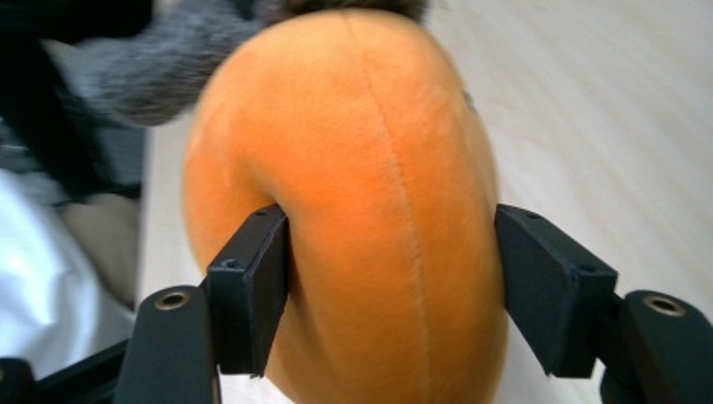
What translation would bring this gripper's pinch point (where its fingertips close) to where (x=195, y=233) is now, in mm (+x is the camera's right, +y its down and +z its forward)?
(-58, 3, 0)

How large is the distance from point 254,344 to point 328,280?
1.9 centimetres

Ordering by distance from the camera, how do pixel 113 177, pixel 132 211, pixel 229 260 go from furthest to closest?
pixel 113 177 → pixel 132 211 → pixel 229 260

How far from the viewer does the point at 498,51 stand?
30.1cm

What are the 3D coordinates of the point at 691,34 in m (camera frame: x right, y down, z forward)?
(0.279, -0.139, 0.304)

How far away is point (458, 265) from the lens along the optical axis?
0.081 metres

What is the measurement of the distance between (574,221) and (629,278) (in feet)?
0.129

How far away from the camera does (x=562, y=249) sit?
73 millimetres

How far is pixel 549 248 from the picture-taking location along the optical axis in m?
0.074

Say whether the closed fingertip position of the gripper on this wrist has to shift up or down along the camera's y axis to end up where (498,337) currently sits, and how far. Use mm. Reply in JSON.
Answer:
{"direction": "down", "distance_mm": 26}

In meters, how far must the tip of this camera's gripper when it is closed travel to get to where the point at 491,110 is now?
0.189

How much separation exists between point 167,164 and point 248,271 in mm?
214

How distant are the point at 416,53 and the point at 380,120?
22mm

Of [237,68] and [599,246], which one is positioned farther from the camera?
[599,246]

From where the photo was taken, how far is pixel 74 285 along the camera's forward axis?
0.836 feet

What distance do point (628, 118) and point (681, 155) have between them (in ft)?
0.131

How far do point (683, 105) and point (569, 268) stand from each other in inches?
11.22

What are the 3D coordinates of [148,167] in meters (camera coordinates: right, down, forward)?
(-0.139, -0.023, 0.245)

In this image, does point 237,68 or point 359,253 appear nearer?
point 359,253

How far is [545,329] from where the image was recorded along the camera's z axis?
0.074 m

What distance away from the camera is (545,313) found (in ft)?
0.243

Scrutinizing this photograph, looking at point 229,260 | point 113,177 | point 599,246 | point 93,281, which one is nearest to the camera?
point 229,260

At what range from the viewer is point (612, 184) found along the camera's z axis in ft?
0.734

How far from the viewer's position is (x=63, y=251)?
0.869 feet

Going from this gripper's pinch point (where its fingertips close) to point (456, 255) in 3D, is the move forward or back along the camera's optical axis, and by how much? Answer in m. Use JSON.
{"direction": "back", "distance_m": 0.031}

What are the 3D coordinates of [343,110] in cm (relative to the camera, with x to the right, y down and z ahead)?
(-0.3, -2.0, 8.1)

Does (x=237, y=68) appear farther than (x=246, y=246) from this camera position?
Yes
